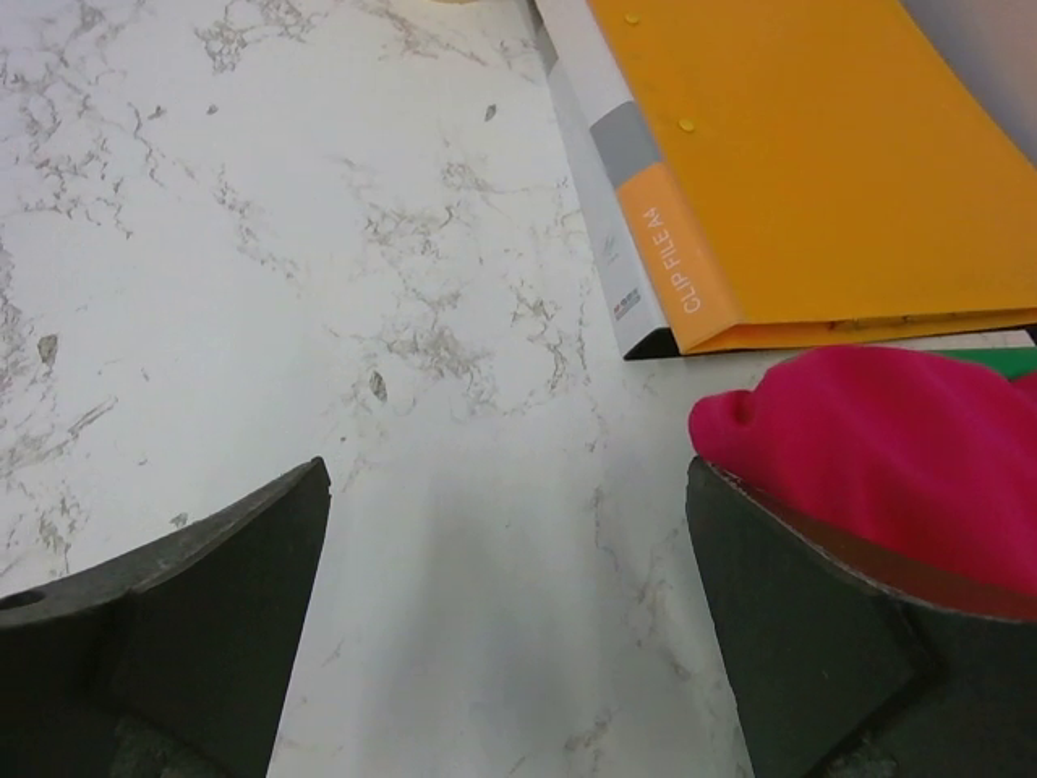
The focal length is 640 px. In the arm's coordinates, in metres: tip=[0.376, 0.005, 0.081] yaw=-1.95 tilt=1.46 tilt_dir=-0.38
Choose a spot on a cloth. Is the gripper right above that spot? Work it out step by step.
Cloth: at (901, 446)
Where the gripper would land: (498, 572)
Error right in the image: about 0.081 m
Error up in the image: about -0.003 m
Image right, in the arm's axes = (cos(yaw), sin(yaw)) = (cos(-1.95), sin(-1.95)) = (-0.370, -0.929)
Image up, in the arm's axes = (-sin(yaw), cos(yaw)) = (0.929, -0.370)
Move = error right * image right + error up * image up = 0.081 * (-0.370, -0.929) + (-0.003) * (0.929, -0.370) = (-0.033, -0.074) m
Target = tip + move = (0.376, 0.005) + (-0.033, -0.074) = (0.343, -0.069) m
Distance to move = sqrt((-0.033)^2 + (-0.074)^2) = 0.081 m
Lined up (within 0.02 m)? 0.081 >= 0.02, so no
